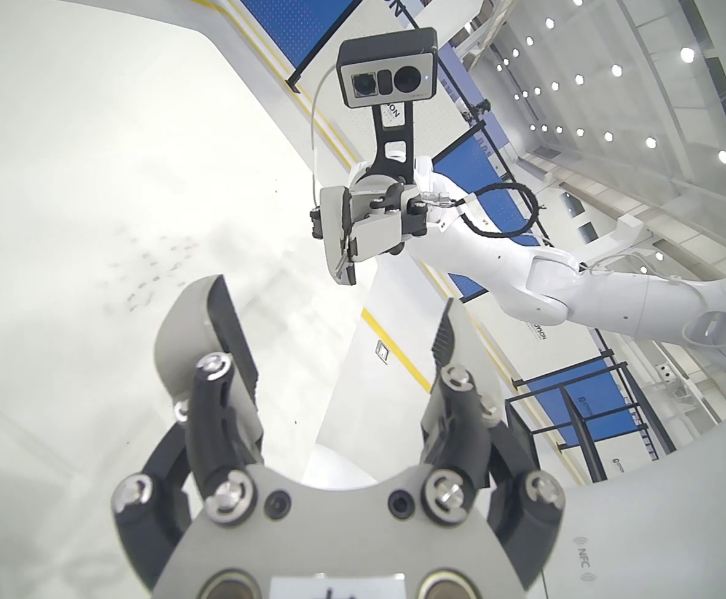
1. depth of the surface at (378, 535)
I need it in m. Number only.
0.054
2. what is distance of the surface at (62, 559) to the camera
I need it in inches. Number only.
5.6
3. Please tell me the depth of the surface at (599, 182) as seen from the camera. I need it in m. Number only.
6.454
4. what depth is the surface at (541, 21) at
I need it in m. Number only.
5.721
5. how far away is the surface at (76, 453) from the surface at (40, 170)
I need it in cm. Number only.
23.1
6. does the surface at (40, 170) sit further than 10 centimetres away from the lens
yes
